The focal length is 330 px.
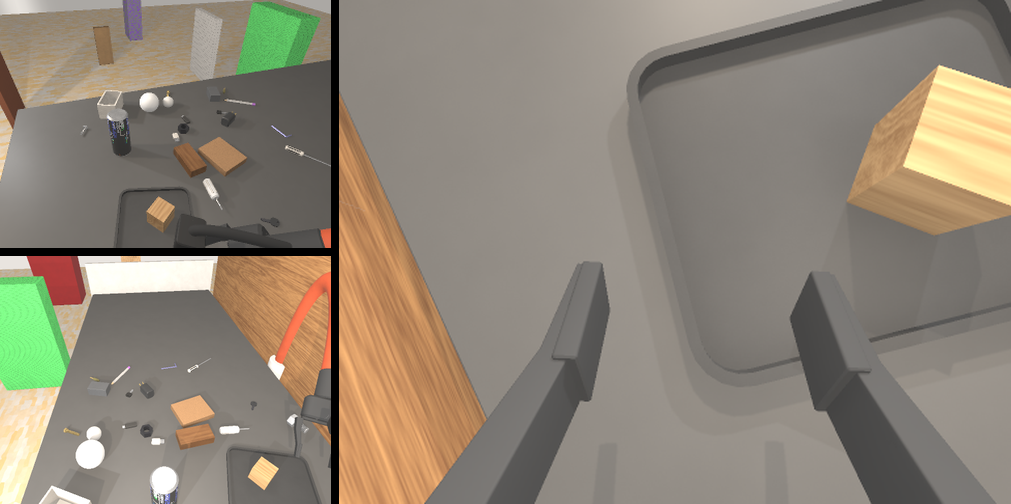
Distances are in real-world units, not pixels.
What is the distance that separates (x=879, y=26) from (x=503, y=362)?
258mm

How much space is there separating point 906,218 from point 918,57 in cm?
8.9

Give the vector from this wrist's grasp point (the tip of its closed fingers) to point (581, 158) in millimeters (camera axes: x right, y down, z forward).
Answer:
(-59, -63, 63)

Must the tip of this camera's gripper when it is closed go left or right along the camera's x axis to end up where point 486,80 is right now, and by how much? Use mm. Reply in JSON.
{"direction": "left", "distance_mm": 113}

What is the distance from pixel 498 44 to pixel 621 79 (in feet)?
0.244

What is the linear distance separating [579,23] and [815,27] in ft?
0.421

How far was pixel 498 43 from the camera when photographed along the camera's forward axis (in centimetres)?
18.5

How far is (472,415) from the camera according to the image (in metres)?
0.206

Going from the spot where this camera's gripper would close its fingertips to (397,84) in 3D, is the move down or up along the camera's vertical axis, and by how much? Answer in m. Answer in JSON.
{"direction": "up", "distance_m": 0.107}

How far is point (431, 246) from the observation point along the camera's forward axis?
169 millimetres

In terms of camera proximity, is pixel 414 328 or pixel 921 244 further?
pixel 414 328

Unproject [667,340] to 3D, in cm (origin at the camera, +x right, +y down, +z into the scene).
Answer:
(-0.3, 4.2, 15.7)

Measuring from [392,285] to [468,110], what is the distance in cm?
11.7

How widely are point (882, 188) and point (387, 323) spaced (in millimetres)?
261

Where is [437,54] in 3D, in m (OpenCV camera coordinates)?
(-0.134, -0.111, 0.186)

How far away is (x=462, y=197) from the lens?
172mm

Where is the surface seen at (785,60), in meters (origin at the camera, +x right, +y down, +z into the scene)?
(0.058, -0.101, 0.173)

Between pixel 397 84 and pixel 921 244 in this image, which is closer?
pixel 921 244

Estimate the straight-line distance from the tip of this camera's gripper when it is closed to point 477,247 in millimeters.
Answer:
126

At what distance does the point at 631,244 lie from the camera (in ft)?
0.541

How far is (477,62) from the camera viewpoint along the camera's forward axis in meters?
0.184

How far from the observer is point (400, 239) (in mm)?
230

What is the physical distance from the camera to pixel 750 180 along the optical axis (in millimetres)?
164

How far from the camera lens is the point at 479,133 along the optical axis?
177 mm
